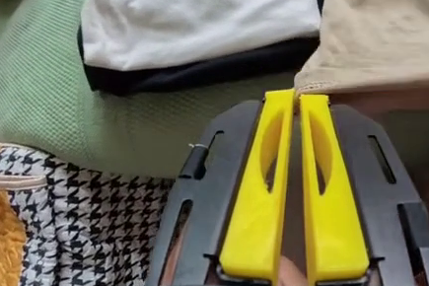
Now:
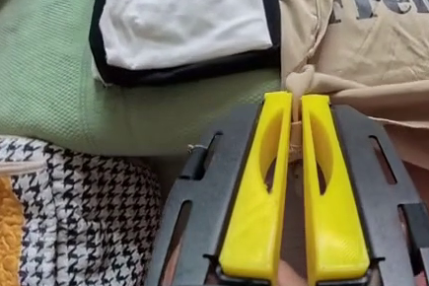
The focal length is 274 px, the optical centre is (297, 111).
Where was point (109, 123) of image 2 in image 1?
[110, 137]
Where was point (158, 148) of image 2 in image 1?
[169, 171]
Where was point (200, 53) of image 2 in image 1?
[218, 45]
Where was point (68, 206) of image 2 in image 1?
[72, 227]
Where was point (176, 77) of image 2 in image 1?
[183, 80]
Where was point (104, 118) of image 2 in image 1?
[103, 131]
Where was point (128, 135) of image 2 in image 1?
[133, 153]
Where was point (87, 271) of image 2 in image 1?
out of view
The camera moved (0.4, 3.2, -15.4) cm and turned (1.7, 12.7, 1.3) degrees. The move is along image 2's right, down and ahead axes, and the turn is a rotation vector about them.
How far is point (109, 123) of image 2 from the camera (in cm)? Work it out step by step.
Match in image 1: (110, 137)
Lens distortion: too large to triangulate
Depth by eye ~ 42.2 cm
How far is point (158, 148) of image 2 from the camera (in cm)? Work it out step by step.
Match in image 1: (169, 171)
Lens distortion: too large to triangulate
Depth by eye ~ 45.6 cm
